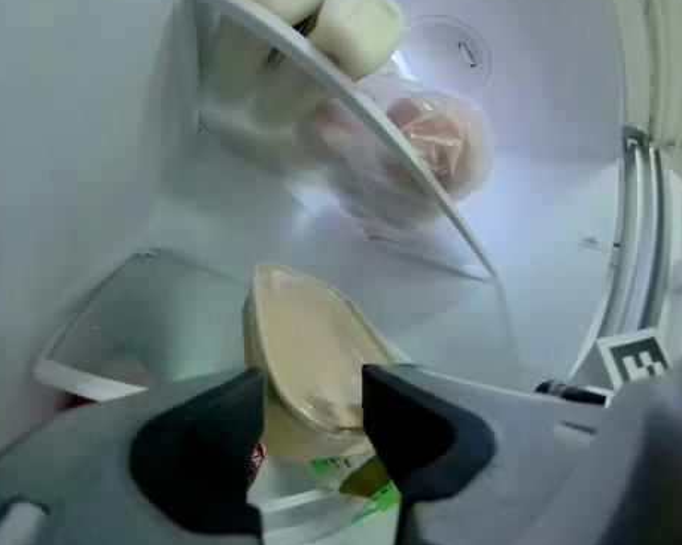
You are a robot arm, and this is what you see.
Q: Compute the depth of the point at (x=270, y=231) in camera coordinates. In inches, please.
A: 14.7 inches
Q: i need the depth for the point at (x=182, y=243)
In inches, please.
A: 11.5 inches
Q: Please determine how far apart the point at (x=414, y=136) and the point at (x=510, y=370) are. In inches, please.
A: 11.8 inches
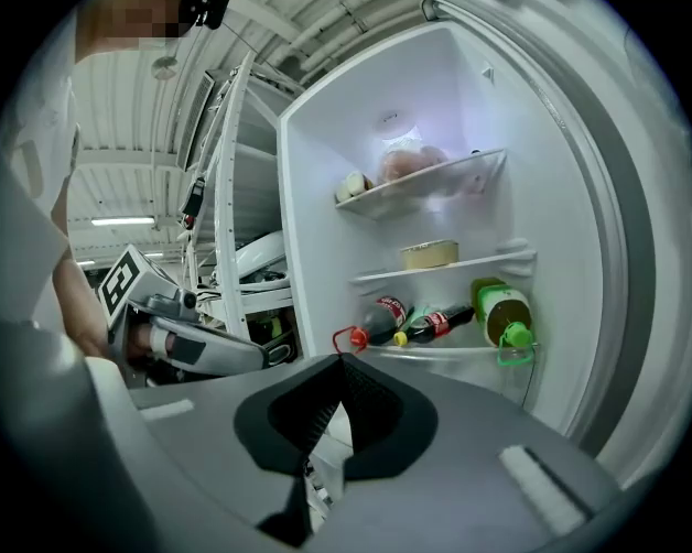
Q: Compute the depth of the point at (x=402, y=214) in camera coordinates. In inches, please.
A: 22.9 inches
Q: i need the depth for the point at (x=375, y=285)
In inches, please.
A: 21.1 inches
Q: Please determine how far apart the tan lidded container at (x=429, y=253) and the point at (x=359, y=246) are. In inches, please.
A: 9.2 inches
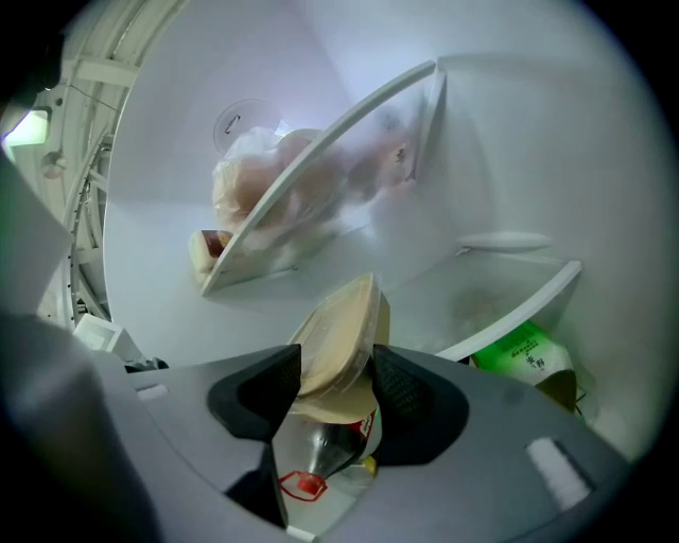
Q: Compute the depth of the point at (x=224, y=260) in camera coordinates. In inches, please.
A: 7.0 inches
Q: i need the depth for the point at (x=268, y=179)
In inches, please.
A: 5.1 inches
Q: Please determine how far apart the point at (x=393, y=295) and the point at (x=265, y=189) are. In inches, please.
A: 13.5 inches
